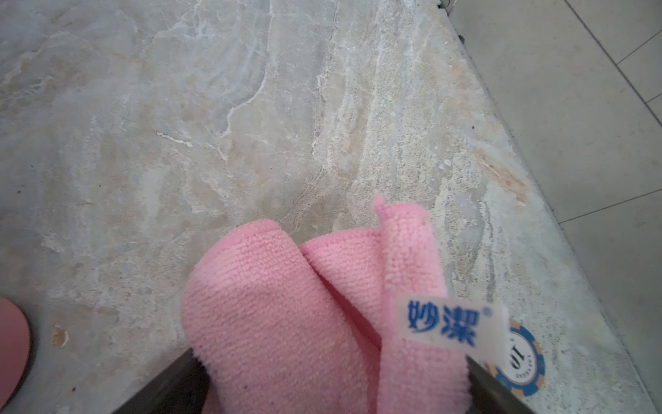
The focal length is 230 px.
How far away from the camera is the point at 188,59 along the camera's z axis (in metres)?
0.200

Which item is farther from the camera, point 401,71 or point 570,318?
point 401,71

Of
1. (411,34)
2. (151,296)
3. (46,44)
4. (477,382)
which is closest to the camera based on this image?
(477,382)

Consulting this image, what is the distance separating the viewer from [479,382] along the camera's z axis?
0.067 metres

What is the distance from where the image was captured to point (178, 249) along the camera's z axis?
148 millimetres

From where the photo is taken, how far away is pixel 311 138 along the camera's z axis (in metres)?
0.188

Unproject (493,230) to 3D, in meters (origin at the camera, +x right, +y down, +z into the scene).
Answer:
(0.137, 0.008, 0.183)

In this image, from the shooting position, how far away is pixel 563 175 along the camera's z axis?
0.577ft

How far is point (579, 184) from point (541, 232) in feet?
0.132

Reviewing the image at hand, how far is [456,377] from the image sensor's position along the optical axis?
0.228 ft

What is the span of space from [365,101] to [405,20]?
0.418ft

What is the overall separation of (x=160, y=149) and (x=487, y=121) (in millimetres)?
282

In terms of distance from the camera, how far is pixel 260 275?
8.5 centimetres

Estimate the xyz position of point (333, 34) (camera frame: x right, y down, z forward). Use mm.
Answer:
(13, -175, 234)

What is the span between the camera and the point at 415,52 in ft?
0.793

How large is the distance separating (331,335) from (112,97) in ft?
0.750

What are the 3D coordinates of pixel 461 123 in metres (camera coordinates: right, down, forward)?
(0.132, -0.084, 0.217)

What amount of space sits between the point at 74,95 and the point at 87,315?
0.513 ft

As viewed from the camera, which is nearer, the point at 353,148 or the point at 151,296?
the point at 151,296

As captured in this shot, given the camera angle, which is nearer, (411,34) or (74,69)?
(74,69)

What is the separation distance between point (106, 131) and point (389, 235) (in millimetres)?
210

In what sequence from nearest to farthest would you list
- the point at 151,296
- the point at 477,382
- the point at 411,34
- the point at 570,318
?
the point at 477,382 < the point at 151,296 < the point at 570,318 < the point at 411,34

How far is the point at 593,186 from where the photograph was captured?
6.38 inches
